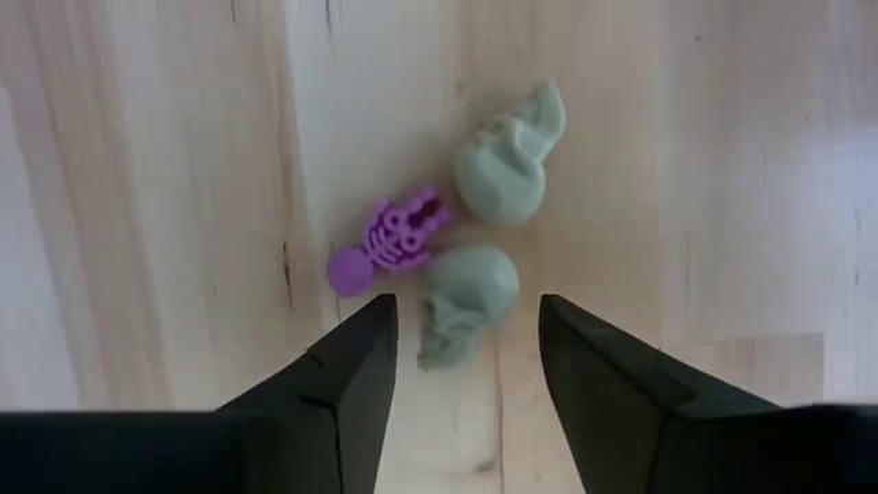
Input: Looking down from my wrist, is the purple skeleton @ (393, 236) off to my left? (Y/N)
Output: Y
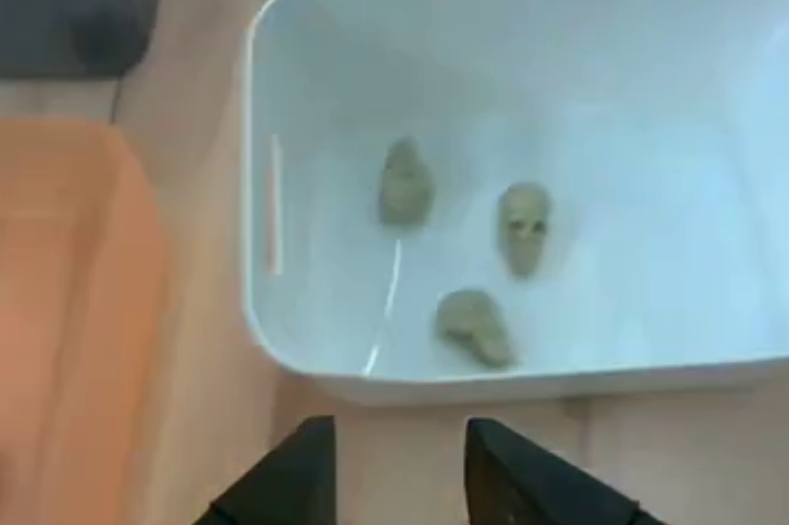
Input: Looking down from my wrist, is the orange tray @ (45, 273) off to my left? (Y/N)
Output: Y
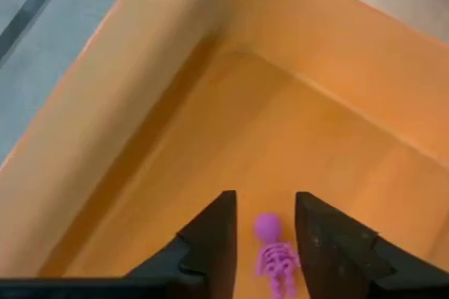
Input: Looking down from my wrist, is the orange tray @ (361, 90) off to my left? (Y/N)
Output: N
